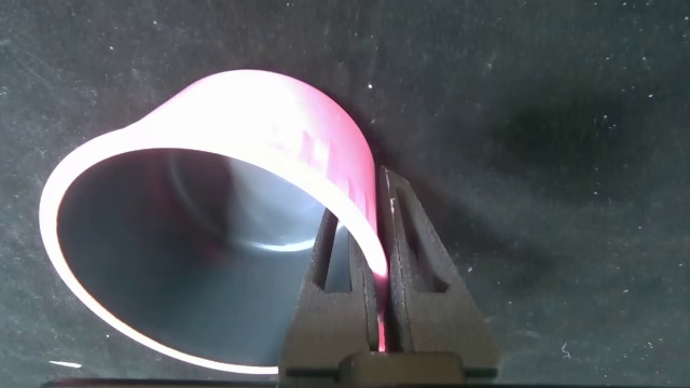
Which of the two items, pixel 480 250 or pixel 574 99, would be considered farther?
pixel 480 250

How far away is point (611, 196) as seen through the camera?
12.9cm

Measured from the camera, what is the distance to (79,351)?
0.212 metres

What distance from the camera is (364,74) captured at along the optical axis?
0.114 meters

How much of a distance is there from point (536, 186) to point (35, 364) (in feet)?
1.004

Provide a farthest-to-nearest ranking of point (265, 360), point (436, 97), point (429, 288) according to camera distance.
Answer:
point (436, 97) → point (265, 360) → point (429, 288)

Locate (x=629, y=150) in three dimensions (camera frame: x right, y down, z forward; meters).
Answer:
(0.099, -0.016, 0.120)

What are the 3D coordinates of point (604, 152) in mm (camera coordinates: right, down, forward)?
(91, -16, 121)

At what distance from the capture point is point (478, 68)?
0.110m

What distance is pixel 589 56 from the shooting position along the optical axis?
0.106 m

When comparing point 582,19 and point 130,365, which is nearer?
point 582,19

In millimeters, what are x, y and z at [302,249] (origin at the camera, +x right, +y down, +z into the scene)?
(-14, 18, 123)

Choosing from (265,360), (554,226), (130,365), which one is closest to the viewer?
(265,360)

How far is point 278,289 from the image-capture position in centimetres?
11.2

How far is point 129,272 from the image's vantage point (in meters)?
0.091

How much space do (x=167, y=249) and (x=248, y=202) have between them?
0.090 feet

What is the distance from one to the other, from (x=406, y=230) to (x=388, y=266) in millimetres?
13

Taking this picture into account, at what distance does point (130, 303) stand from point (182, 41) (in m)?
0.082

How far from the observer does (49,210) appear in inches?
2.73

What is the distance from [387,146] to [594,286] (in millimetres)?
112

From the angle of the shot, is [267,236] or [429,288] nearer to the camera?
[429,288]

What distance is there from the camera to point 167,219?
0.105 metres

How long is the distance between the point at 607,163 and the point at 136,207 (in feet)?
0.504
